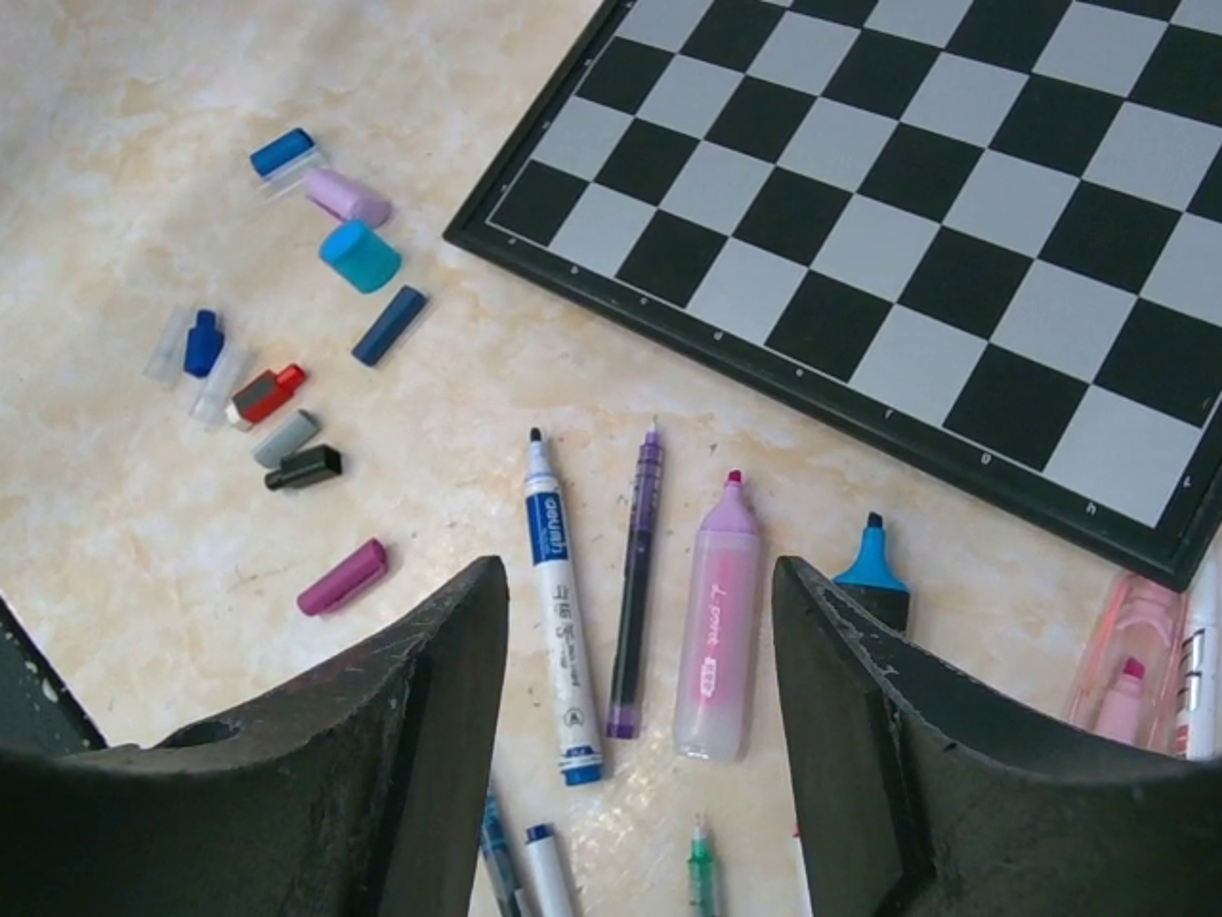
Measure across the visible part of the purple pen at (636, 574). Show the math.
True span ≈ 11.7 cm
Endpoints: (622, 738), (649, 428)
Apparent span = √((649 − 622)² + (738 − 428)²) = 311 px
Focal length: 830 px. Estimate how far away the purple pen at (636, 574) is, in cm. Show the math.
Distance from the camera = focal length × true span ÷ apparent span = 830 × 11.7 ÷ 311 = 31.2 cm
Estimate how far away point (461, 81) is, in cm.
42.5
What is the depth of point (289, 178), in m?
0.431
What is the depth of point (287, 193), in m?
0.435
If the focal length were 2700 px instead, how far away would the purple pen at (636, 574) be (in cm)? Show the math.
Distance from the camera = focal length × true span ÷ apparent span = 2700 × 11.7 ÷ 311 = 101.6 cm
